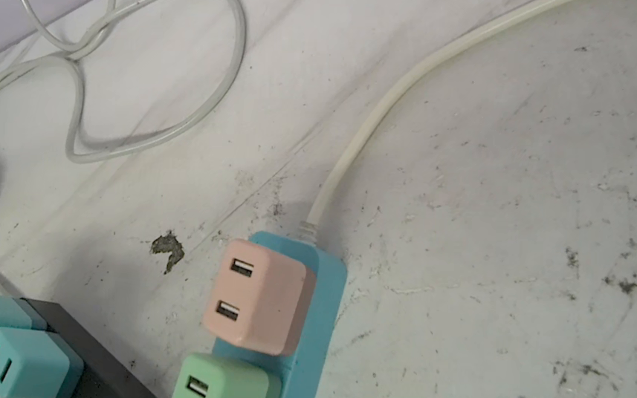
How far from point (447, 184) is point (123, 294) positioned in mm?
232

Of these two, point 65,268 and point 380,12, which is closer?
point 380,12

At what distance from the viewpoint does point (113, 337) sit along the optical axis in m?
0.343

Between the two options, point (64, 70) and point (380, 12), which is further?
point (64, 70)

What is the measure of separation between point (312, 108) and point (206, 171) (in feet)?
0.289

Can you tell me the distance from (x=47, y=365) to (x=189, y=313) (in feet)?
0.283

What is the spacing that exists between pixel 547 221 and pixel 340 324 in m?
0.110

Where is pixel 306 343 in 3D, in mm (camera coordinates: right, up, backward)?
(-8, -63, -247)

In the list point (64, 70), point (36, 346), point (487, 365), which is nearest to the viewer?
point (487, 365)

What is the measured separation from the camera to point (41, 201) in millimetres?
428

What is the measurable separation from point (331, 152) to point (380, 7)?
9.7cm

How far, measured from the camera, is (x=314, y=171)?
1.019 feet

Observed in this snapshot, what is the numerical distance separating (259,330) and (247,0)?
26.0cm

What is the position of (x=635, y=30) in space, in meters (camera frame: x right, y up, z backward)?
(0.147, 0.076, -0.255)

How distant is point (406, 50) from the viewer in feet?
1.006

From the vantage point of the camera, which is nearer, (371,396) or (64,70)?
(371,396)

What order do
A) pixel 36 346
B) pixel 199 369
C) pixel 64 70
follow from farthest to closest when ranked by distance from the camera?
1. pixel 64 70
2. pixel 36 346
3. pixel 199 369

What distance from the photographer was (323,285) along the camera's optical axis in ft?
0.829

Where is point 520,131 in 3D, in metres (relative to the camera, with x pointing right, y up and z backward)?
(0.098, 0.033, -0.265)

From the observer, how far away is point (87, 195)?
0.401 metres

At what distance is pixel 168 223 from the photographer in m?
0.351

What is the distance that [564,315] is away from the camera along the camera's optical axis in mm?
236

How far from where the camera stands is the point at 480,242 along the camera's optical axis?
10.17 inches
